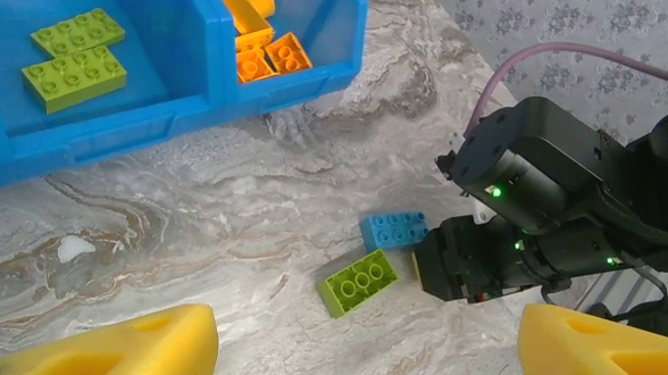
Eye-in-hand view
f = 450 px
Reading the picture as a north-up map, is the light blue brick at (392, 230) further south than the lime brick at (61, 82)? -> yes
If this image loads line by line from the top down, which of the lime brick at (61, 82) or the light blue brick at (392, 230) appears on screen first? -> the lime brick
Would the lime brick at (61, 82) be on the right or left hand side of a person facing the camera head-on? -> right
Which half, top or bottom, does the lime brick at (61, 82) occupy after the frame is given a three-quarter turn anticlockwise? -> top
